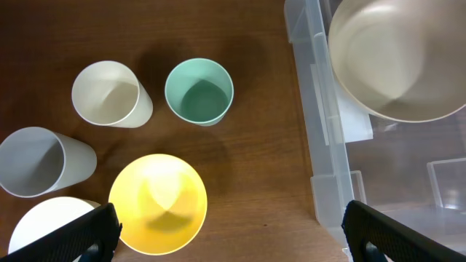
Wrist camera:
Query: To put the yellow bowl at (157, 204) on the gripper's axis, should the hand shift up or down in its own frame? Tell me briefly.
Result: Shift down.
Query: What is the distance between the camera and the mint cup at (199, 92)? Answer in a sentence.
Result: The photo places the mint cup at (199, 92) at a depth of 351mm.
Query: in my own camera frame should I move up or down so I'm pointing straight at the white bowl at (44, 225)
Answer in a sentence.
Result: In the wrist camera frame, the gripper points at the white bowl at (44, 225) by going down.
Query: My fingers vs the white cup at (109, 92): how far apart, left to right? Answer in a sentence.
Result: Seen from the wrist camera, the white cup at (109, 92) is offset from the fingertips by 170mm left.
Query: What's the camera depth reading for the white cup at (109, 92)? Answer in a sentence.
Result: Along the camera's viewing axis, the white cup at (109, 92) is 323mm out.
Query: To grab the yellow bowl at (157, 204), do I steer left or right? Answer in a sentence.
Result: To bring the tool in line with the yellow bowl at (157, 204), nudge it left.
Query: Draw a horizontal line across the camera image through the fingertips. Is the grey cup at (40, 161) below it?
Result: No.
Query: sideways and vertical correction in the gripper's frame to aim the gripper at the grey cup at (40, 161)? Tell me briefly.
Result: Move 254mm left and 99mm down.
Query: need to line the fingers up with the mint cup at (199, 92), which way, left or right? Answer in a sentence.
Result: Aligning the TCP with the mint cup at (199, 92) requires a shift to the left.
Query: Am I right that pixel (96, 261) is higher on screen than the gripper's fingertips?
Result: No.
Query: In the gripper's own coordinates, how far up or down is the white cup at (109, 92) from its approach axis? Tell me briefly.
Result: The gripper should go 22mm down.
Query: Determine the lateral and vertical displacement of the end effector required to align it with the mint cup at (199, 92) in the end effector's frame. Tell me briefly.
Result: Move the gripper 50mm left and 29mm down.
